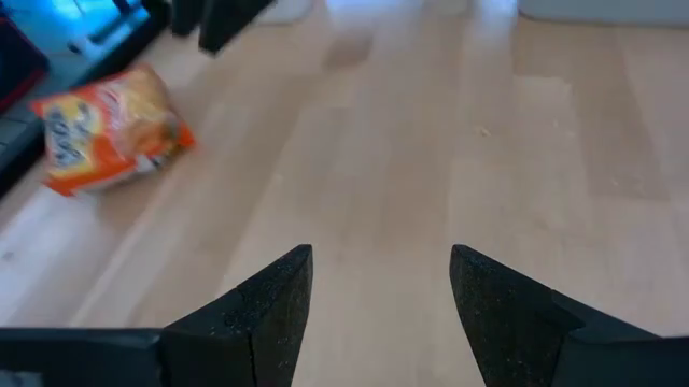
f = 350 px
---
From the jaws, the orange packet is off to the left as seen in the photo.
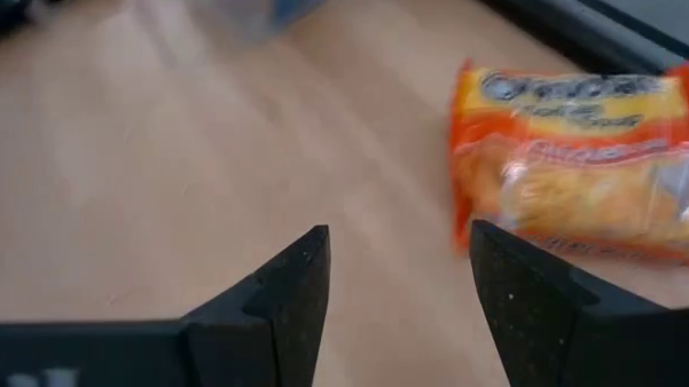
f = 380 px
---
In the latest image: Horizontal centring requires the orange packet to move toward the left.
